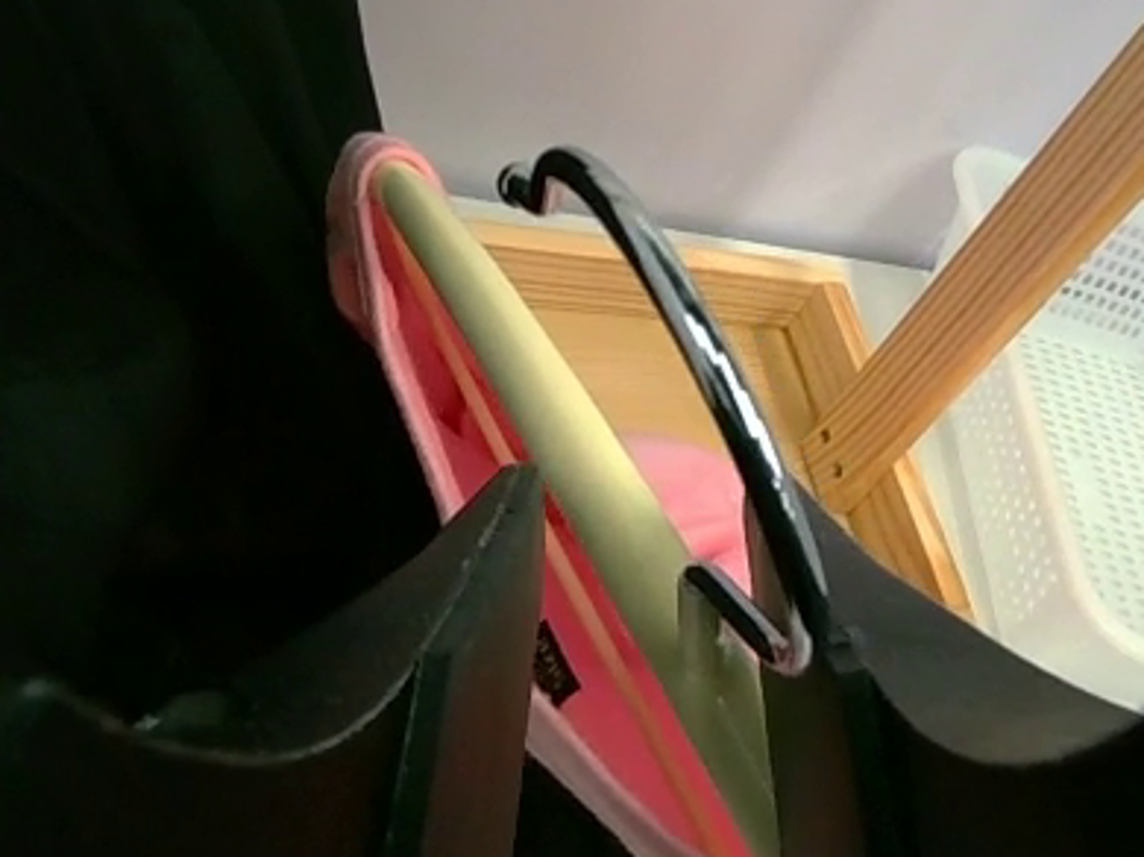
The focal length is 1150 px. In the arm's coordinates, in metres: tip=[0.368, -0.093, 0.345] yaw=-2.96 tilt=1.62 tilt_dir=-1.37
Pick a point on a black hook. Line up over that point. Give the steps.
Black hook: at (784, 506)
Spot straight below the gripper: (641, 518)
Gap right in the image ≈ 0.000 m
Gap up in the image ≈ -0.022 m
Image right, in the arm's axes = (cos(yaw), sin(yaw)) = (cos(-2.96), sin(-2.96)) = (-0.984, -0.181)
Image up, in the arm's axes = (-sin(yaw), cos(yaw)) = (0.181, -0.984)
Move = gap right * image right + gap up * image up = 0.000 * (-0.984, -0.181) + (-0.022) * (0.181, -0.984) = (-0.004, 0.022) m
New position = tip + move = (0.368, -0.093) + (-0.004, 0.022) = (0.364, -0.071) m
Distance to move = sqrt((-0.004)^2 + 0.022^2) = 0.022 m
Lined up already (within 0.02 m)? 0.022 >= 0.02, so no
